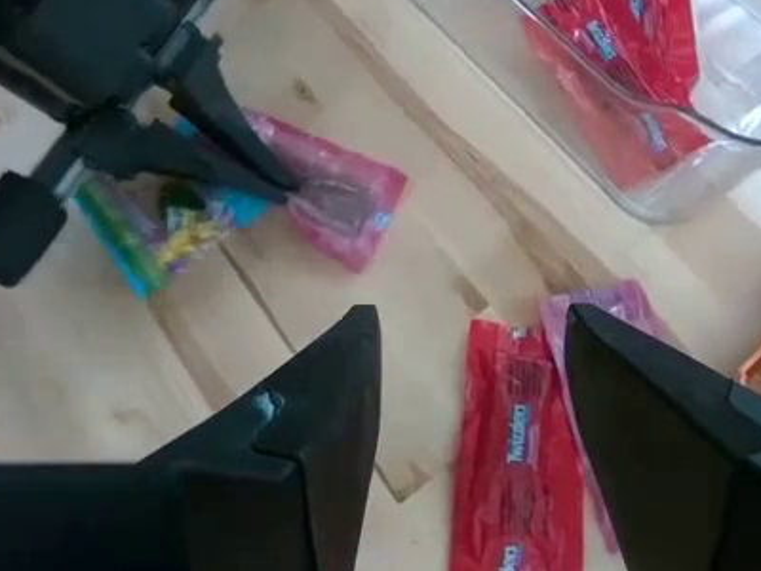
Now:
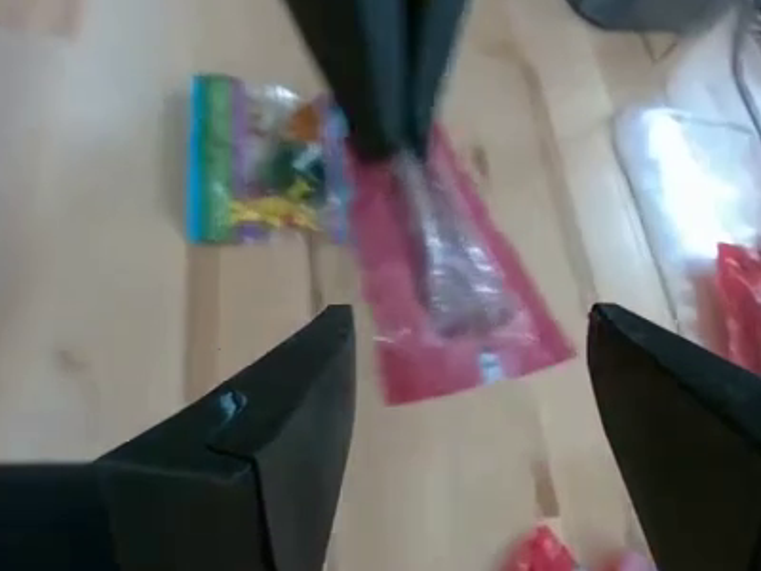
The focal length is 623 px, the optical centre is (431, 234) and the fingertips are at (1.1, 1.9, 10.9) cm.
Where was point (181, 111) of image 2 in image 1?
[82, 219]
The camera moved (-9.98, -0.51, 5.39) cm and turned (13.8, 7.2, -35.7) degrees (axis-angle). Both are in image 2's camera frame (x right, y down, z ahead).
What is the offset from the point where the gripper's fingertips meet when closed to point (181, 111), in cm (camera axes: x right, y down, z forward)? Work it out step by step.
Same point in image 1: (82, 219)
Lens distortion: small
Without the rotation = (82, 219) rotated by (-13.8, -7.2, 35.7) degrees = (19, 125)
Shift in x = 19 - 181 = -162 px
Pixels from centre = 19 - 431 = -412 px
Depth = (focal length * move right - pixels from centre * move ahead) / shift = (623 * (-9.98) - (-412) * 5.39) / (-162) = (-6217.54 - (-2220.68)) / (-162) = -3996.86 / (-162) = 24.7 cm
Right of the camera = (x - centre x) * depth / focal length = (181 - 431) * 24.7 / 623 = -9.9 cm
Down from the camera = (y - centre y) * depth / focal length = (111 - 234) * 24.7 / 623 = -4.9 cm
From the fingertips = (right, down, depth) - fingertips = (-9.9, -4.9, 24.7) - (1.1, 1.9, 10.9) = (-11.0, -6.8, 13.8) cm
Is that point where the fingertips would close? no
